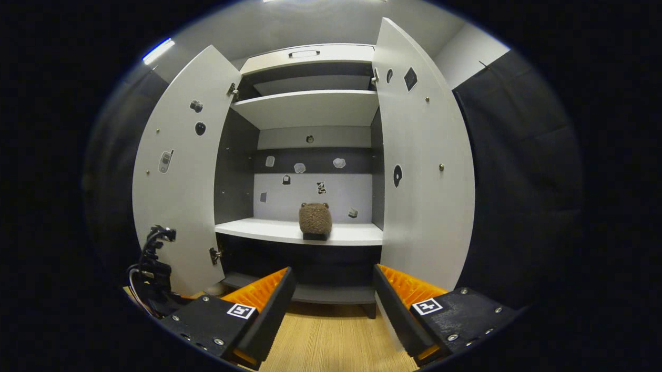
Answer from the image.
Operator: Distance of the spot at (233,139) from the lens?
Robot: 0.473m
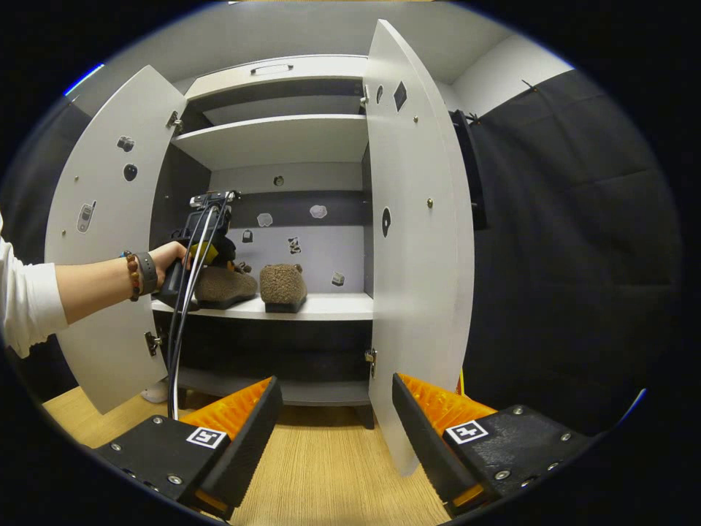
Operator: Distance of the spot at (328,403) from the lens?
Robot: 0.373m
